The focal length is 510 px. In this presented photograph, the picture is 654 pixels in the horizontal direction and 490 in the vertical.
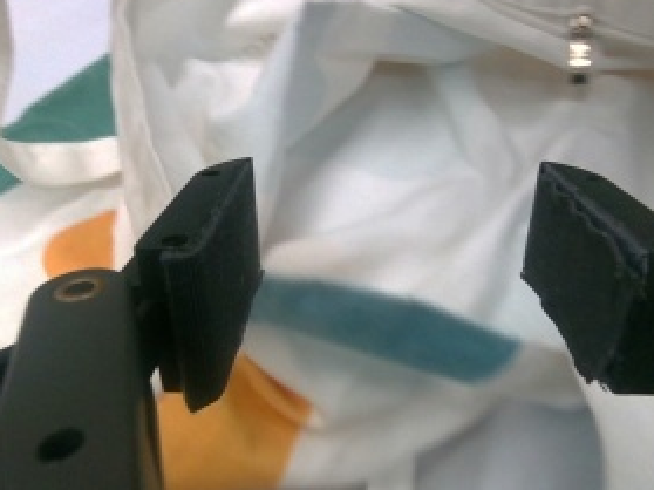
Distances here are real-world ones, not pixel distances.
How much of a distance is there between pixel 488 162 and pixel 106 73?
0.659 ft

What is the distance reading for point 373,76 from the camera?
290 millimetres

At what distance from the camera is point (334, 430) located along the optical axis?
0.541ft

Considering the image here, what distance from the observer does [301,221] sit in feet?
0.782

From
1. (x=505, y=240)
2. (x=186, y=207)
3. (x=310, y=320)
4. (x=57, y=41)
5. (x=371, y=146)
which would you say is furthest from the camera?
(x=57, y=41)

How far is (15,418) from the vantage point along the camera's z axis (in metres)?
0.057

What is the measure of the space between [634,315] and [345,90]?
0.217 meters

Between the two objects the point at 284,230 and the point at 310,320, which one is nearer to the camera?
the point at 310,320

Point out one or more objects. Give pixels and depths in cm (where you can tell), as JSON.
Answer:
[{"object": "bag", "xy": [392, 141], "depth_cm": 27.6}, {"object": "small metal snap", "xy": [580, 45]}]

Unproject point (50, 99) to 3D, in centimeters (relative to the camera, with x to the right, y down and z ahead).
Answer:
(-13.3, -7.0, 25.3)

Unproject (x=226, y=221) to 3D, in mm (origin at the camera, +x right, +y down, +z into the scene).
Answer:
(-18, -4, 92)

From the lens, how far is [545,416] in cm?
18.9

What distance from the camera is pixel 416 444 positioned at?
17.1cm

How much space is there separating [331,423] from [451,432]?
0.044m

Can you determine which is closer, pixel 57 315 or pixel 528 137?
pixel 57 315

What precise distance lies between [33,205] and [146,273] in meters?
0.181

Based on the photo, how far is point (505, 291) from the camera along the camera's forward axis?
21.0 cm

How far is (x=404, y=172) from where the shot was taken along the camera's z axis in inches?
10.33
